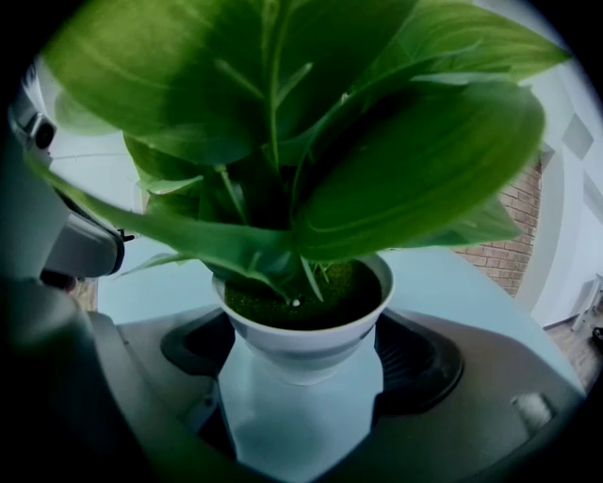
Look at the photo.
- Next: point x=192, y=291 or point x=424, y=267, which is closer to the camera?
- Going with point x=192, y=291.
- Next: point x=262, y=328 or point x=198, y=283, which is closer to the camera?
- Going with point x=262, y=328.
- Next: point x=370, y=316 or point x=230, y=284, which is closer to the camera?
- Going with point x=370, y=316.
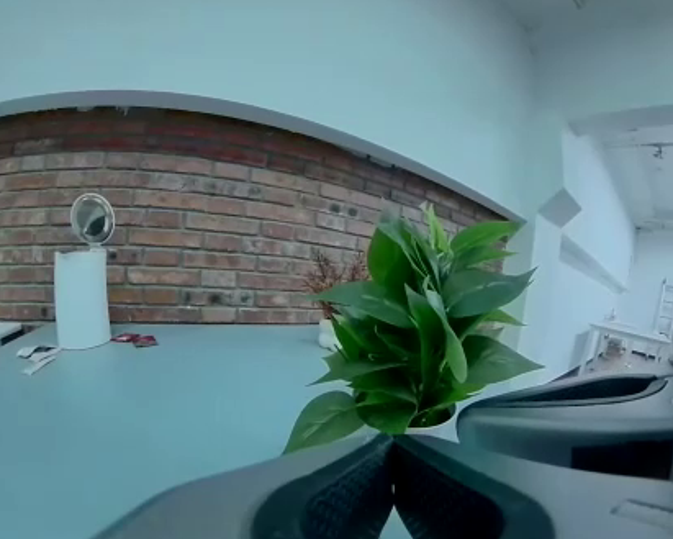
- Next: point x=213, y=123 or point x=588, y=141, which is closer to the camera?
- Going with point x=213, y=123.
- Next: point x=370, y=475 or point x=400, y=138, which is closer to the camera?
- Going with point x=370, y=475.
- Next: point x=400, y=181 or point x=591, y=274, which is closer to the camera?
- Going with point x=400, y=181.
